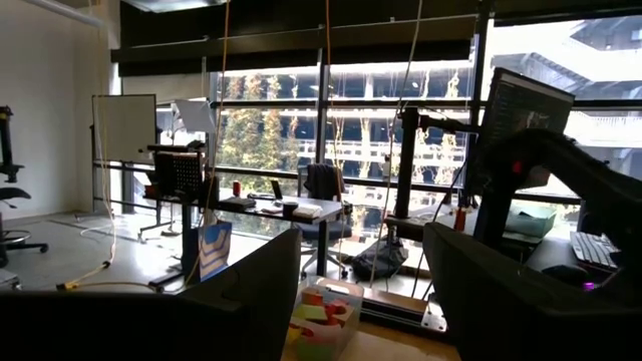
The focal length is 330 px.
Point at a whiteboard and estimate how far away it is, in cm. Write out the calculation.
Pixel: (123, 111)
Edges: (124, 95), (124, 160)
Apparent size = 160 - 95 = 65 px
Real size ≈ 71.8 cm
Distance = focal length × real size / apparent size = 330 × 71.8 / 65 = 364.5 cm
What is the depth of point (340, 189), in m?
3.216
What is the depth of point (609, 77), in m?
2.769
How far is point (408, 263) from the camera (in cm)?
320.2
